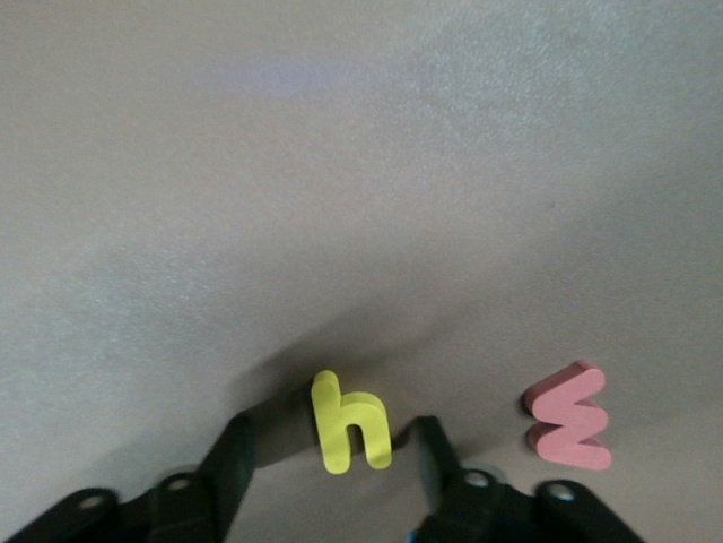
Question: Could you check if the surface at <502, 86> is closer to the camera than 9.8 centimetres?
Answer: no

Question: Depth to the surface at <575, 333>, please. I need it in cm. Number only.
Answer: 14.5

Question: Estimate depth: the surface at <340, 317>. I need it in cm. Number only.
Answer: 14.7

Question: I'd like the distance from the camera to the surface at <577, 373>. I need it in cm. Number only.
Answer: 14.2

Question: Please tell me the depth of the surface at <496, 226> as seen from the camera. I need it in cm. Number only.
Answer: 14.0

